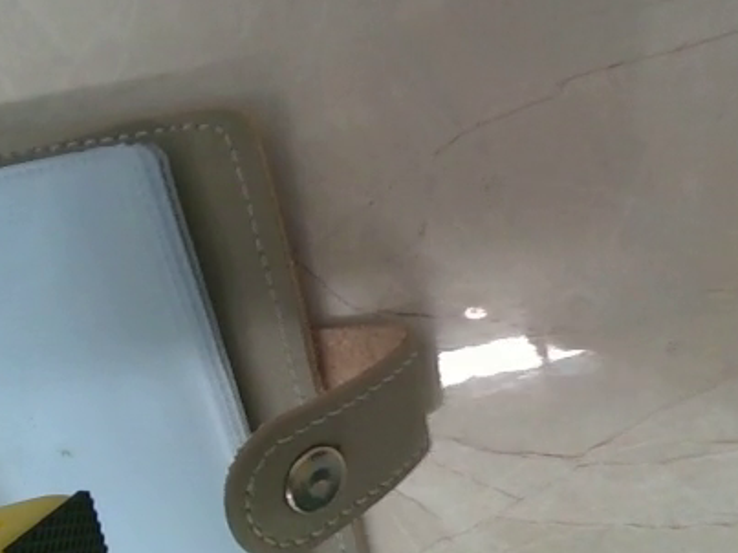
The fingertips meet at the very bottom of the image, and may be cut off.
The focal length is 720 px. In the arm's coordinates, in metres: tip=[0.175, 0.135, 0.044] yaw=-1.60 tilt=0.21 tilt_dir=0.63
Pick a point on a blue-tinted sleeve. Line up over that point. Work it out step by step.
Blue-tinted sleeve: at (41, 387)
Spot straight below the gripper: (471, 396)
Error right in the picture: about -0.082 m
Error up in the picture: about -0.001 m
Picture right, in the arm's axes = (cos(yaw), sin(yaw)) = (cos(-1.60), sin(-1.60)) = (-0.029, -1.000)
Picture up, in the arm's axes = (-sin(yaw), cos(yaw)) = (1.000, -0.029)
Move = error right * picture right + error up * picture up = -0.082 * (-0.029, -1.000) + (-0.001) * (1.000, -0.029) = (0.001, 0.082) m
Goal = tip + move = (0.175, 0.135) + (0.001, 0.082) = (0.176, 0.217) m
Length of the move = sqrt(0.001^2 + 0.082^2) = 0.082 m
Lined up to begin with (within 0.02 m)? 0.082 >= 0.02, so no
